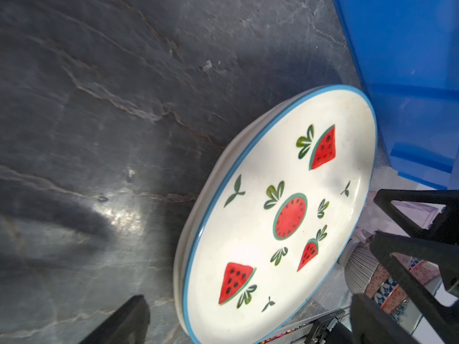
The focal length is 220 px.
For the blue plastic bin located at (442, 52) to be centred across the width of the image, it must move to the left.
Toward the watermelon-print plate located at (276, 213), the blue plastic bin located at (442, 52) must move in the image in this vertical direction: down.
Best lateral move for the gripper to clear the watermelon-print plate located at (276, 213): left.
